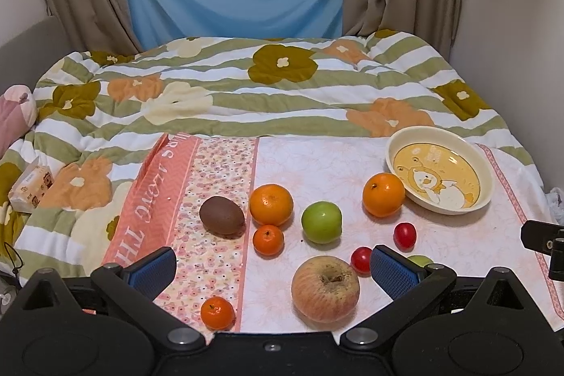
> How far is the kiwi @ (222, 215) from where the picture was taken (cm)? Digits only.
39.0
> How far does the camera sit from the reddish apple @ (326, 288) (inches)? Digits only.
10.9
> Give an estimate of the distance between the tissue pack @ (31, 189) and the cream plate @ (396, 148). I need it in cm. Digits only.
88.7
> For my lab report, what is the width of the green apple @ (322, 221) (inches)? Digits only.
2.0
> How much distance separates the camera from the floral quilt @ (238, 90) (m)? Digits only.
1.010
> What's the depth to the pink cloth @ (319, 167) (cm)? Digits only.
48.6
